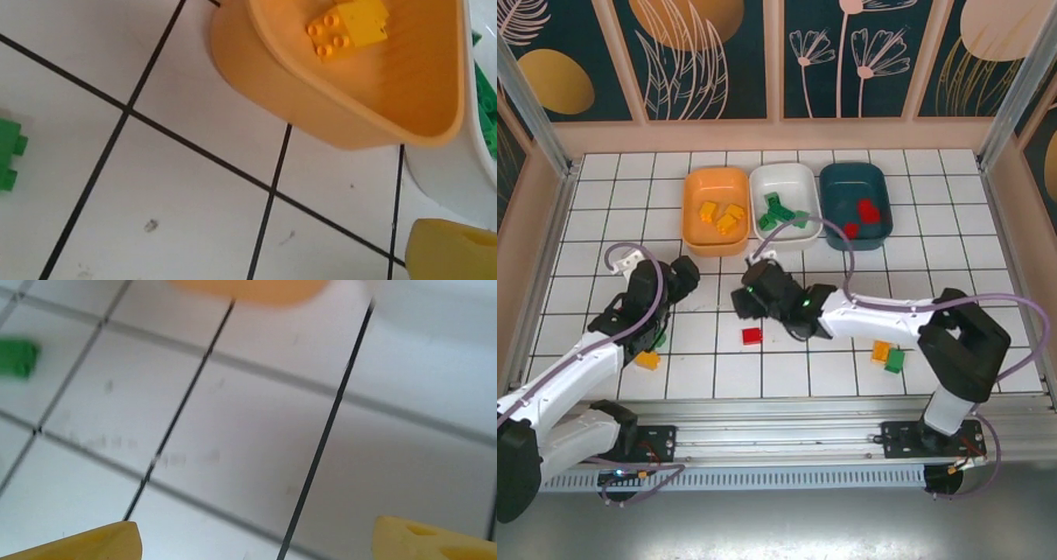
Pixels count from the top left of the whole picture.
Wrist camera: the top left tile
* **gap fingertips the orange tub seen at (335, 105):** 0.15 m
